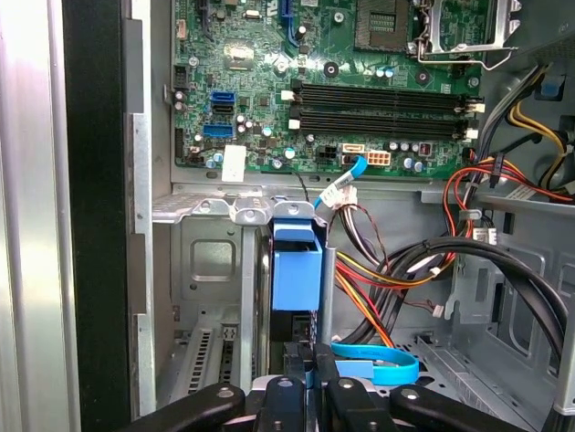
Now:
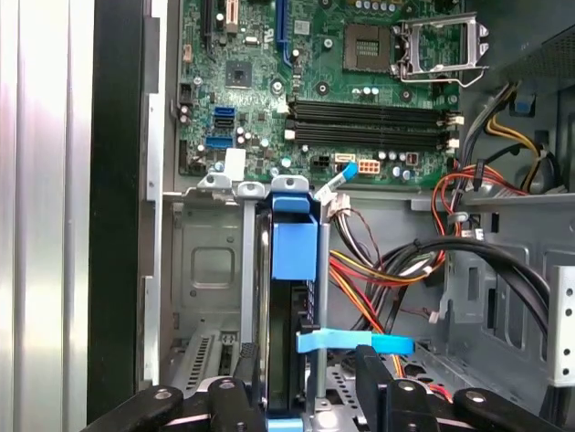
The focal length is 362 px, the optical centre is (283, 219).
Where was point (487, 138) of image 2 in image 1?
[509, 127]
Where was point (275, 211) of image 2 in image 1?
[276, 239]
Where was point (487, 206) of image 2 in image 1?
[503, 206]
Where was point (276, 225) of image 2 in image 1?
[277, 254]
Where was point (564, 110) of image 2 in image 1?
out of view
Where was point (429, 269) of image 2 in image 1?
[437, 270]
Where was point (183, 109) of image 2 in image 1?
[178, 94]
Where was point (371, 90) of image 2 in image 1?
[384, 72]
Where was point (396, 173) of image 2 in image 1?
[407, 165]
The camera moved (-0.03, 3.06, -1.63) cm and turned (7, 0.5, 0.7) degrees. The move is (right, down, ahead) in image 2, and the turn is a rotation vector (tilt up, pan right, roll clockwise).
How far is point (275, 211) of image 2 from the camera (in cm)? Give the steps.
In image 1: (276, 239)
Lens distortion: small
Corrected for the turn = (276, 239) rotated by (-7, -0.5, -0.7) degrees = (273, 284)
Parallax in y = 284 − 211 = 73 px
Pixels from centre = 284 − 219 = 65 px
Depth = (focal length × move down − pixels from centre × move ahead) / parallax = (362 × 3.06 − 65 × (-1.63)) / 73 = (1107.72 − (-105.95)) / 73 = 1213.67 / 73 = 16.6 cm
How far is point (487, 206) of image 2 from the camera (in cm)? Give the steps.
In image 1: (503, 206)
Lens distortion: small
Corrected for the turn = (503, 206) rotated by (-7, -0.5, -0.7) degrees = (499, 248)
Parallax in y = 248 − 206 = 42 px
Pixels from centre = 248 − 219 = 29 px
Depth = (focal length × move down − pixels from centre × move ahead) / parallax = (362 × 3.06 − 29 × (-1.63)) / 42 = (1107.72 − (-47.27)) / 42 = 1154.99 / 42 = 27.5 cm
